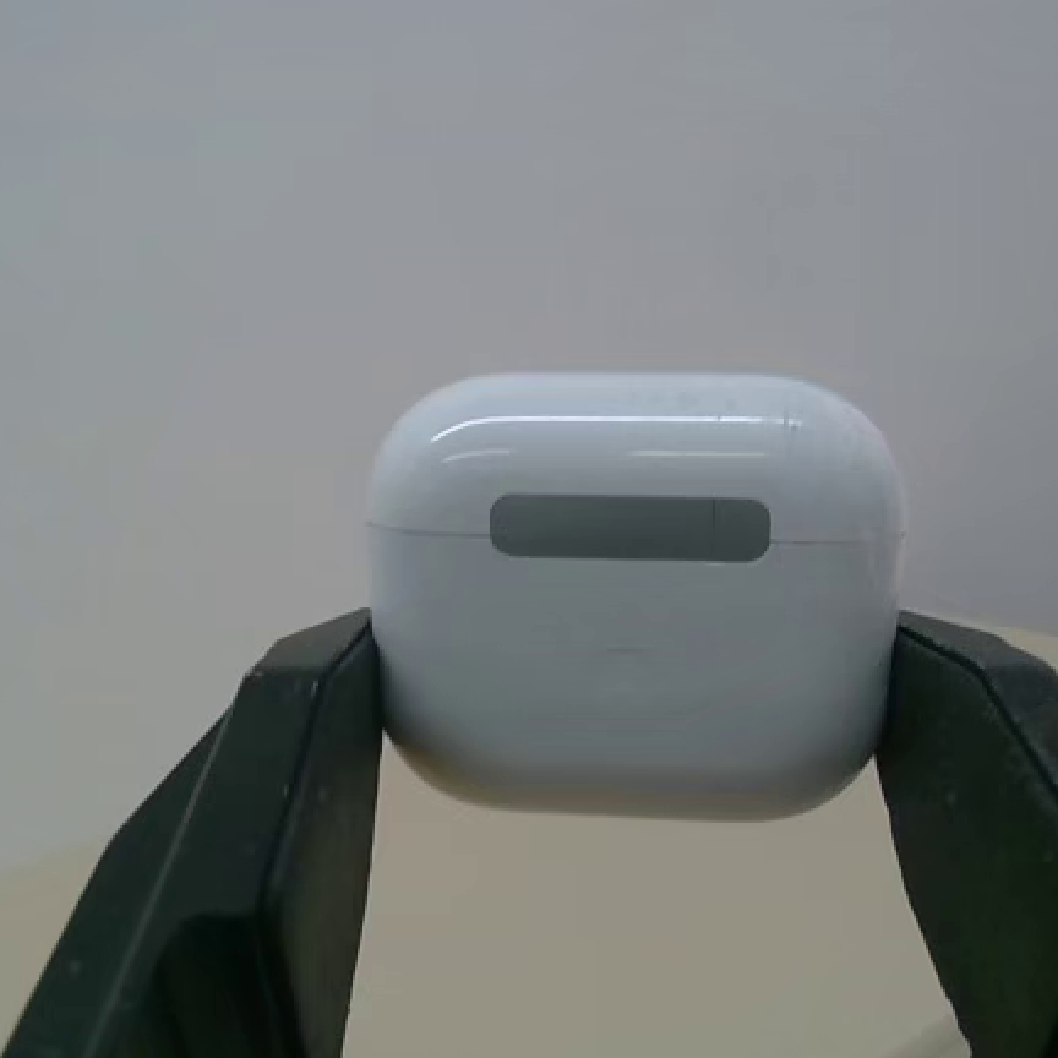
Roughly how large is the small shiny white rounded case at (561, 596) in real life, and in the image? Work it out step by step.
True size ≈ 4.7 cm
Edges: (371, 596), (895, 596)
Size in the image = 895 − 371 = 524 px
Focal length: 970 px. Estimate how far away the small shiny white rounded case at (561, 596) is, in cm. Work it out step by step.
Depth = focal length × true size / size in the image = 970 × 4.7 / 524 = 8.7 cm
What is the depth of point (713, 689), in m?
0.087
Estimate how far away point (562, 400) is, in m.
0.086
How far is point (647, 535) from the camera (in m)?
0.084
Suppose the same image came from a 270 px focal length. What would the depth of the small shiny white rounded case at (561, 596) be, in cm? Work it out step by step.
Depth = focal length × true size / size in the image = 270 × 4.7 / 524 = 2.4 cm
